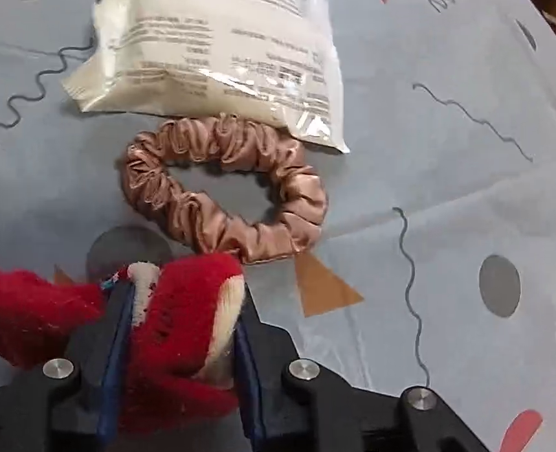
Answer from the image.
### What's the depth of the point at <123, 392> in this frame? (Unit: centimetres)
Roughly 8.5 cm.

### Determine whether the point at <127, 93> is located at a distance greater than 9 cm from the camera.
Yes.

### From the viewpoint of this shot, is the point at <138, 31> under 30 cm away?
Yes.

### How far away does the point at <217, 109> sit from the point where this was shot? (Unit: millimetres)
Depth: 143 mm.

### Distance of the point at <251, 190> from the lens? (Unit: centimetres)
The depth is 15.4 cm.

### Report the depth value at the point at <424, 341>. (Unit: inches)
Maybe 6.1 in.

